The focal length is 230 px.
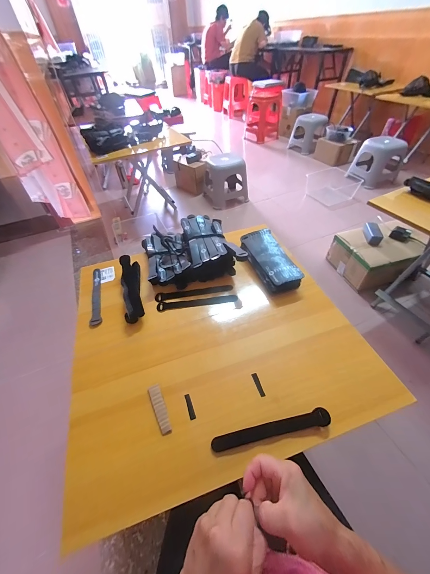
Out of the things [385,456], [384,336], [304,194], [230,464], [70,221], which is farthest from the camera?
[304,194]

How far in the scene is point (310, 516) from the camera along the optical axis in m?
0.24

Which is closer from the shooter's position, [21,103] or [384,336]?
[384,336]

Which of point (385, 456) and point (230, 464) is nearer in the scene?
point (230, 464)

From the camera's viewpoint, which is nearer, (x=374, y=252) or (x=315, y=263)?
(x=374, y=252)

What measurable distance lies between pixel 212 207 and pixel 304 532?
1.85 metres

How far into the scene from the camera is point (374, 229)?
1197mm

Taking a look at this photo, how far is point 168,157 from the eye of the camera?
2.24 m

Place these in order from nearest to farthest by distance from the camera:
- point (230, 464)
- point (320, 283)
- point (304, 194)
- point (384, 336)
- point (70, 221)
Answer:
point (230, 464) → point (384, 336) → point (320, 283) → point (70, 221) → point (304, 194)

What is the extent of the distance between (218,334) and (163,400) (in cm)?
16.8

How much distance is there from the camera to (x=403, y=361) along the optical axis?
94.5 cm

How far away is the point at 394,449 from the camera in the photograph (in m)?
0.78

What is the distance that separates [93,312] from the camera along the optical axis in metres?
0.56

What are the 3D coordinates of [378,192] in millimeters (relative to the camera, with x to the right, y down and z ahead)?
(1248, -720, 1837)

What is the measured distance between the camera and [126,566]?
602 millimetres

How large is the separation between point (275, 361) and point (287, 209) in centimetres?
167.8

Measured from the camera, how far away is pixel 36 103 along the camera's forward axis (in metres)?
1.24

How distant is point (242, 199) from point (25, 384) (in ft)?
5.74

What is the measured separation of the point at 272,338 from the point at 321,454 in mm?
524

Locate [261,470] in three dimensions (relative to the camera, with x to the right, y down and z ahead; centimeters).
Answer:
(5.7, 22.7, 29.0)

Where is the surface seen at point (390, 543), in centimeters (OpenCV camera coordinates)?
(47.0, 68.9, 63.3)

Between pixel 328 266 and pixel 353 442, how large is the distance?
865 millimetres

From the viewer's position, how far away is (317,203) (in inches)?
72.95
